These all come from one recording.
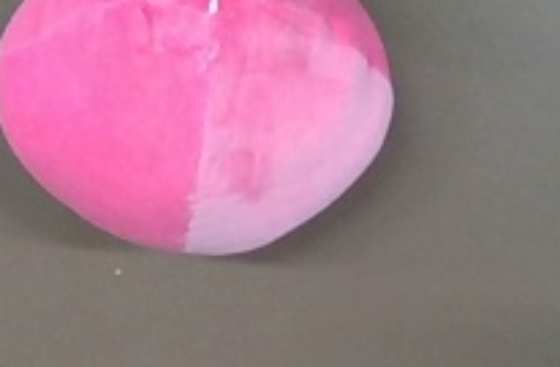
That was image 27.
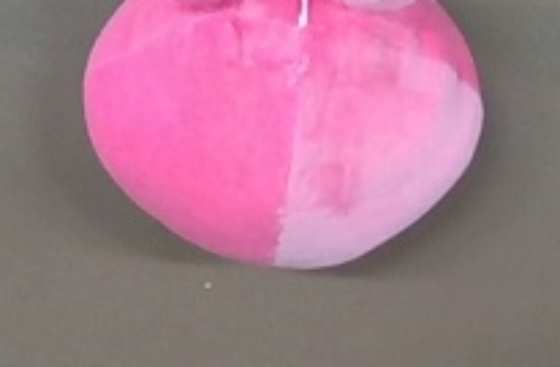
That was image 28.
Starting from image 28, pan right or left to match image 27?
right
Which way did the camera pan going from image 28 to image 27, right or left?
right
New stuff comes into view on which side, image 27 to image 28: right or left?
left
